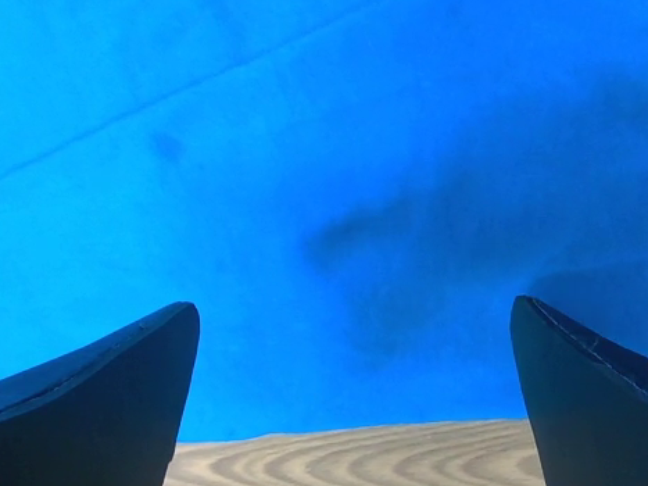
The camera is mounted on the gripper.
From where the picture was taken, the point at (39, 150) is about 8.4in away.
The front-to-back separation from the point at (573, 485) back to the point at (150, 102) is 3.2in.
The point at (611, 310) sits 5.7in from the camera.
